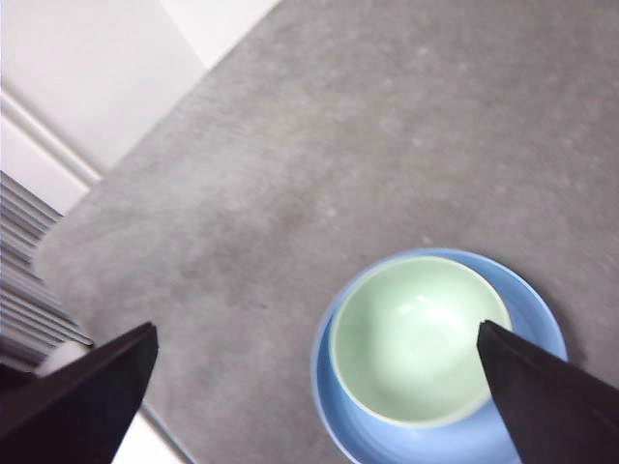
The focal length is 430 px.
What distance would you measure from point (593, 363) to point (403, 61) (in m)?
0.465

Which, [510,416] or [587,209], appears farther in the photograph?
[587,209]

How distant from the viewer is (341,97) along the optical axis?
64.2 centimetres

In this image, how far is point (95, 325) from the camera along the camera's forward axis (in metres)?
0.571

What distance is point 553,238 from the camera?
39.3 cm

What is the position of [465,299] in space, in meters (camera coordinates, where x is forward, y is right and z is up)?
(0.380, 0.129, -0.060)

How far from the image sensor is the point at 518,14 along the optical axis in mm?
586

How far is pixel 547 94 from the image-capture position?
488 millimetres

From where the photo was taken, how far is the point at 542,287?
1.225ft

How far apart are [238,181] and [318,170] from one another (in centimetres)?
12.8

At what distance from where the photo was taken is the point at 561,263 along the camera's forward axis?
0.379 m

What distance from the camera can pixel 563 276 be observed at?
1.220ft

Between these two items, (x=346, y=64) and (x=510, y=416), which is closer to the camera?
(x=510, y=416)

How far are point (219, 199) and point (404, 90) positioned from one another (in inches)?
11.74

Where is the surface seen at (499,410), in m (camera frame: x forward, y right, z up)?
(0.111, 0.046, -0.046)

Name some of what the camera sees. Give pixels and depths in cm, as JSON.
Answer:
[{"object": "bowl", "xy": [410, 339], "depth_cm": 39.1}]

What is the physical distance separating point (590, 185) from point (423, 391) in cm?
24.6

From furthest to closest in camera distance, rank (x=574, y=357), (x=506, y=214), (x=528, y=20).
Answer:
(x=528, y=20) → (x=506, y=214) → (x=574, y=357)
